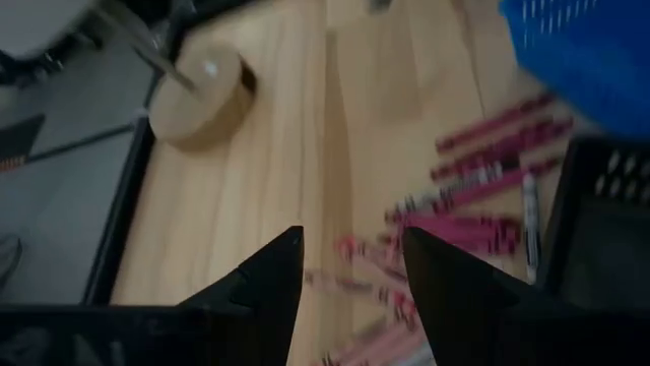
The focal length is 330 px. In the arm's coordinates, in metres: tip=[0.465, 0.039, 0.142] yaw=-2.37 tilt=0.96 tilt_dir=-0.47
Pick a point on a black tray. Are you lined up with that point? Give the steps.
Black tray: at (594, 268)
Where the gripper would land, going straight down: (431, 312)
Error right in the picture ≈ 0.097 m
Error up in the picture ≈ 0.017 m
Picture right, in the arm's axes = (cos(yaw), sin(yaw)) = (cos(-2.37), sin(-2.37)) = (-0.717, -0.697)
Picture up, in the arm's axes = (-sin(yaw), cos(yaw)) = (0.697, -0.717)
Move = error right · picture right + error up · picture up = 0.097 · (-0.717, -0.697) + 0.017 · (0.697, -0.717) = (-0.058, -0.080) m
New position = tip + move = (0.465, 0.039) + (-0.058, -0.080) = (0.407, -0.041) m
Distance to move = √((-0.058)² + (-0.080)²) = 0.099 m
Lined up (within 0.02 m)? 0.099 ≥ 0.02, so no
